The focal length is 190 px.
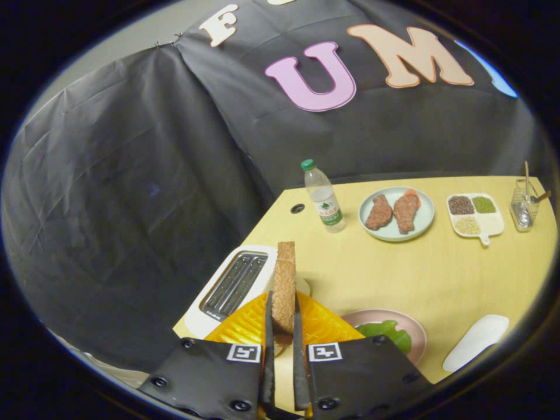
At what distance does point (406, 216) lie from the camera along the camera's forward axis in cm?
40.2

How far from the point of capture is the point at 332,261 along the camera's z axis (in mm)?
437

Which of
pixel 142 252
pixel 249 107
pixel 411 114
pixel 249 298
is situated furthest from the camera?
pixel 249 107

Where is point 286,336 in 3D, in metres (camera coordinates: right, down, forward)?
(0.003, 0.088, 0.091)

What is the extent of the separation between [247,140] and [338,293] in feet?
2.694

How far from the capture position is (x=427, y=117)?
15.20 inches

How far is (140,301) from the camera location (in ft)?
1.834

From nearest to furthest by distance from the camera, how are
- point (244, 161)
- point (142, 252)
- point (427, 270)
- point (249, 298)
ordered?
1. point (249, 298)
2. point (427, 270)
3. point (142, 252)
4. point (244, 161)

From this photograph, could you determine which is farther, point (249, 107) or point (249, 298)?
point (249, 107)

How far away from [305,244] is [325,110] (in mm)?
534

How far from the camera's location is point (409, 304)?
25.5 cm

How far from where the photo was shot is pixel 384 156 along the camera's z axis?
0.590 m

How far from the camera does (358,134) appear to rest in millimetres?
587

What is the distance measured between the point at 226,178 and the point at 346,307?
78.7cm

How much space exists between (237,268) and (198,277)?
23.57 inches

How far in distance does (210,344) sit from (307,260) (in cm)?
43.5

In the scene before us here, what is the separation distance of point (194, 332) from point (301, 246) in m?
0.385

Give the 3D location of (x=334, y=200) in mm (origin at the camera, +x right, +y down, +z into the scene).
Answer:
(134, -28, 458)

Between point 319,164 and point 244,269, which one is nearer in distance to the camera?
point 244,269

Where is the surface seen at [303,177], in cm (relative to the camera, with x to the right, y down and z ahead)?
(10.5, -17.4, 86.2)

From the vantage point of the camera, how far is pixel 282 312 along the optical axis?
0.326 ft

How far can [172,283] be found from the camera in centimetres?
68.1

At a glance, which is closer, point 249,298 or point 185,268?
point 249,298
